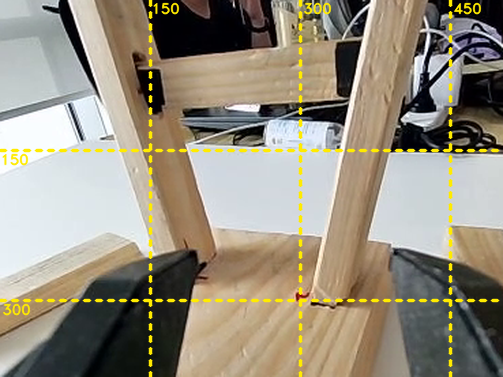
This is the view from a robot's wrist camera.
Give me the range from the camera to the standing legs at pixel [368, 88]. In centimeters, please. ~16.8 cm
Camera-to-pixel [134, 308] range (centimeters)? ~6.9 cm
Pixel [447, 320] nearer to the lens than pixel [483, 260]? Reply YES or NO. YES
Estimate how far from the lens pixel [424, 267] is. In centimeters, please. ~7.8 cm
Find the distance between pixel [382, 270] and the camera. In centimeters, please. ~21.9 cm
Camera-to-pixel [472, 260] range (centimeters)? ~22.0 cm
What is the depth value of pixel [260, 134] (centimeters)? ~62.8 cm
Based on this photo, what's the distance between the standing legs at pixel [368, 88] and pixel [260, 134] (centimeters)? ~46.3 cm
